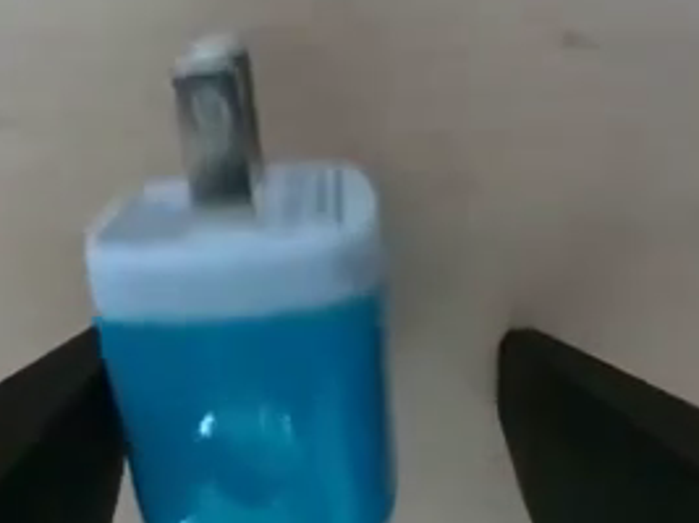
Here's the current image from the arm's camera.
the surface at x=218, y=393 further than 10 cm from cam Nope.
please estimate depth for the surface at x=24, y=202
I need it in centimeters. It's 9.8 cm away.
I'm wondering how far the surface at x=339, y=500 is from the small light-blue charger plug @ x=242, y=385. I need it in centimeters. Roughly 1.6 cm in a straight line.
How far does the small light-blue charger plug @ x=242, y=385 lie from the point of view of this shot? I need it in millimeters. Roughly 80 mm.
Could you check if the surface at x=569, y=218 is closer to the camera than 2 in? Nope.
